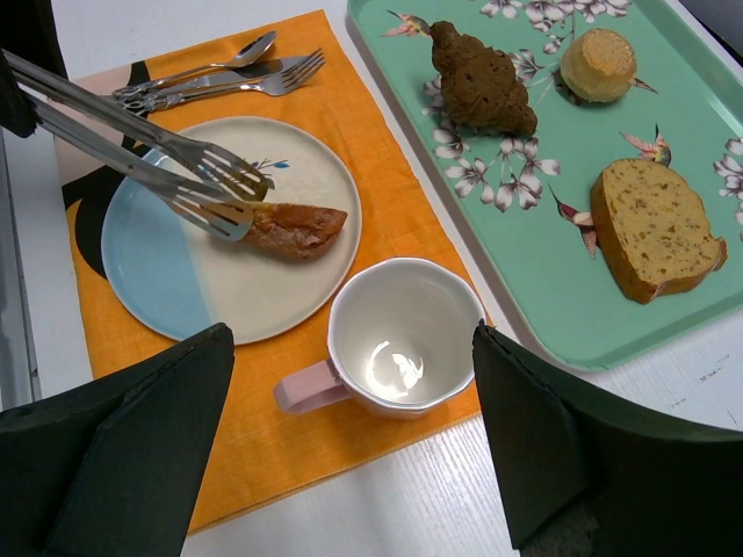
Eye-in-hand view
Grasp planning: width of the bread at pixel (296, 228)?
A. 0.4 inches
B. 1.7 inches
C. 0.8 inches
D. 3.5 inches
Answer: B. 1.7 inches
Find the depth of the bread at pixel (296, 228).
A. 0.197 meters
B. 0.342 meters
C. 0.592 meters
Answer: B. 0.342 meters
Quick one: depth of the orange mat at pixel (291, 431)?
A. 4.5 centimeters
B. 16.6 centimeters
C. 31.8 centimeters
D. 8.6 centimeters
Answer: C. 31.8 centimeters
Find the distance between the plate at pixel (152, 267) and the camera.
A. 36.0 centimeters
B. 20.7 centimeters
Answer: A. 36.0 centimeters
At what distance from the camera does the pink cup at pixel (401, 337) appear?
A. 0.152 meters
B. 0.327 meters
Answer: B. 0.327 meters
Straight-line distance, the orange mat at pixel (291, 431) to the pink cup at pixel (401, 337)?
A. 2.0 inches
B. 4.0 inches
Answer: B. 4.0 inches
